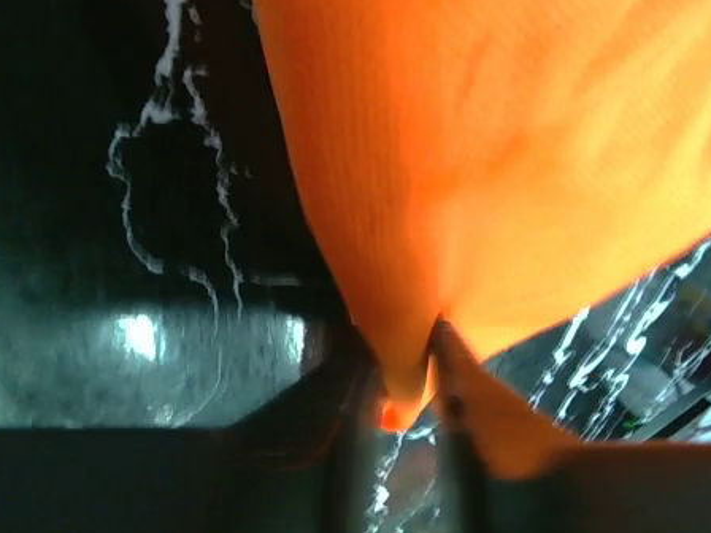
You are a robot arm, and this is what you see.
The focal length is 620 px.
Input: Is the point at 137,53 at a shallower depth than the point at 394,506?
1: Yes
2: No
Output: 1
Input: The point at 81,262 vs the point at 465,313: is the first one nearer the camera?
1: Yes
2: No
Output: 1
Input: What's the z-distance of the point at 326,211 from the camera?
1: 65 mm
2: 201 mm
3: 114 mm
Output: 3
